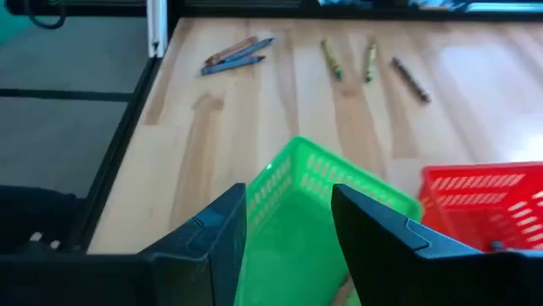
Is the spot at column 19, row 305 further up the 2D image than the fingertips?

No

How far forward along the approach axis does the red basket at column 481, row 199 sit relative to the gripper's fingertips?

Approximately 11.9 centimeters

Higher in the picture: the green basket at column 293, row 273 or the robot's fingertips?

The robot's fingertips

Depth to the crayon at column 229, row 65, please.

Approximately 37.6 centimeters

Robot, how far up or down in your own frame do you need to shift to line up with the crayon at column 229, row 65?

Up by 3.4 centimeters

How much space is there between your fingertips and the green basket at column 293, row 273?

Approximately 14.0 centimeters

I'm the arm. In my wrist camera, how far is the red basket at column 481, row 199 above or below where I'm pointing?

Down by 7.0 centimeters

